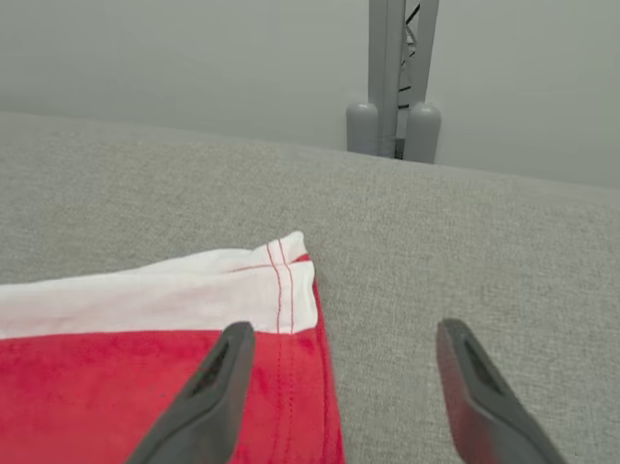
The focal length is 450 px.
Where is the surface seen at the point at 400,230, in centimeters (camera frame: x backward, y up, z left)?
(-24.1, 0.0, -4.8)

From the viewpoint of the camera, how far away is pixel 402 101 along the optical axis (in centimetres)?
53.2

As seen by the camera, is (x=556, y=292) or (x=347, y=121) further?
(x=347, y=121)

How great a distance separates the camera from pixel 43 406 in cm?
16.3

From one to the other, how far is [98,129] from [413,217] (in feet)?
0.747

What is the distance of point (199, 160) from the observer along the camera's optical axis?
29.3cm

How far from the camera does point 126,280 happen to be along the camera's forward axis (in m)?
0.190

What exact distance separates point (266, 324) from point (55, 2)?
1.790 ft

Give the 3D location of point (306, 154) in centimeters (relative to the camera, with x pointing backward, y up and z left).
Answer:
(-29.9, 5.0, 0.2)

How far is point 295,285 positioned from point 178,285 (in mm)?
47

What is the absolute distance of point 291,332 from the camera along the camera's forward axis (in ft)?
0.606

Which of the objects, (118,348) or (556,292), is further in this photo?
(556,292)

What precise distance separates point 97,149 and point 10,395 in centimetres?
18.2

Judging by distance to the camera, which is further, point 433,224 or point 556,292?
point 433,224

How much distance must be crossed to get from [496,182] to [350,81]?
0.291m

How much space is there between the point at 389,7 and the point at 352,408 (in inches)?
16.21

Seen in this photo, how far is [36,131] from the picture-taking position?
0.330 metres

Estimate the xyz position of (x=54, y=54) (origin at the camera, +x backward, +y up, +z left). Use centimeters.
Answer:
(-60.3, 22.4, 32.2)

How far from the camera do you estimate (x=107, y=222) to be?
24.8 cm

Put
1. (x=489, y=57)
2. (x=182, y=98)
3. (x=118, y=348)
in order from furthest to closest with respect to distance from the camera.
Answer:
(x=182, y=98) → (x=489, y=57) → (x=118, y=348)

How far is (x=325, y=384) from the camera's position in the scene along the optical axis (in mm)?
172

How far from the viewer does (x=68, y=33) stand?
57.4 cm

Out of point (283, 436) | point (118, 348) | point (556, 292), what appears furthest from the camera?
point (556, 292)
